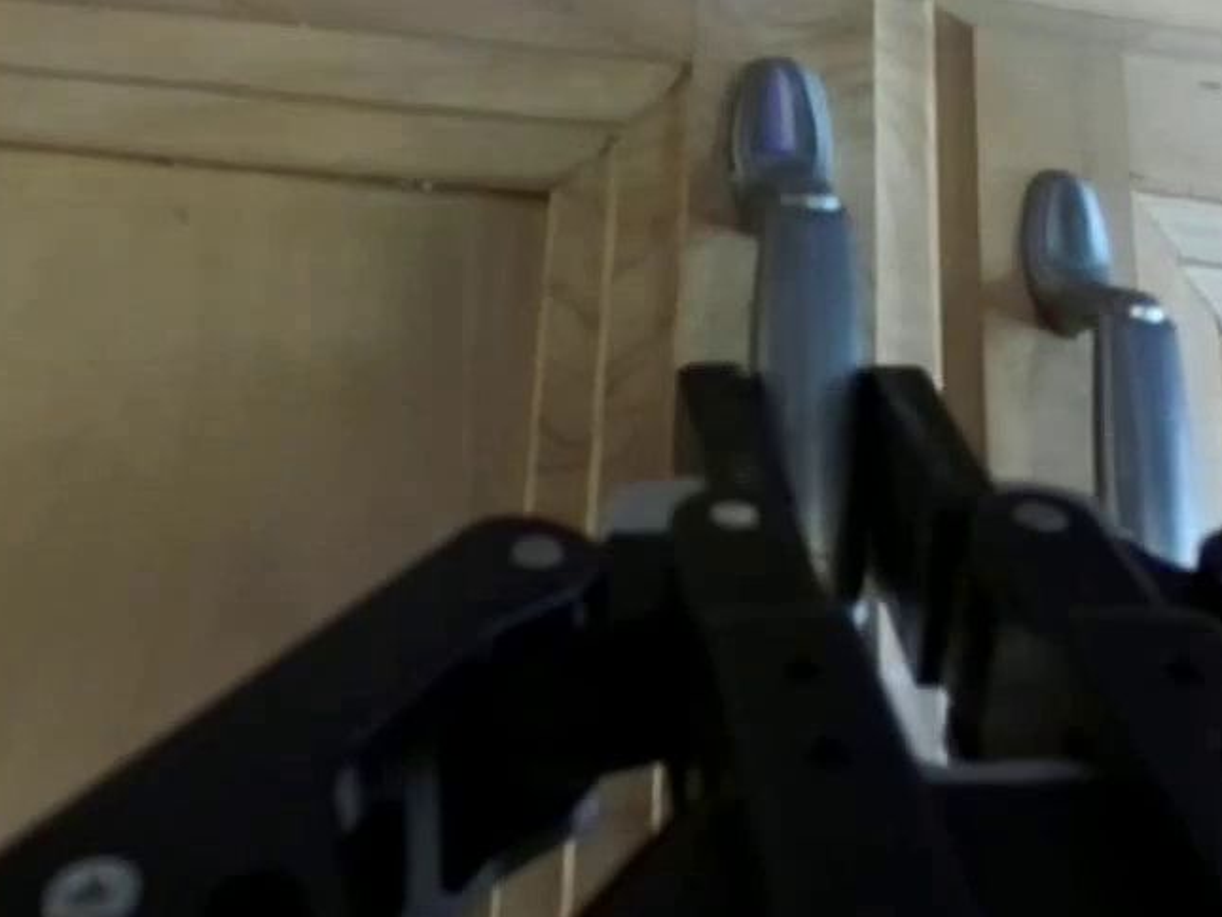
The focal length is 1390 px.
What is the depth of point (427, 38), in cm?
20.4
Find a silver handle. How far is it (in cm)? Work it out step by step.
Position in the image: (809, 309)
Edge pixels: (752, 327), (861, 314)
Size in the image = √((861 - 752)² + (327 - 314)²) = 110 px
Physical size ≈ 1.4 cm
Depth = focal length × physical size / size in the image = 1390 × 1.4 / 110 = 17.7 cm
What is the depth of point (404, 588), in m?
0.12
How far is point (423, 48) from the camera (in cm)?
20.4
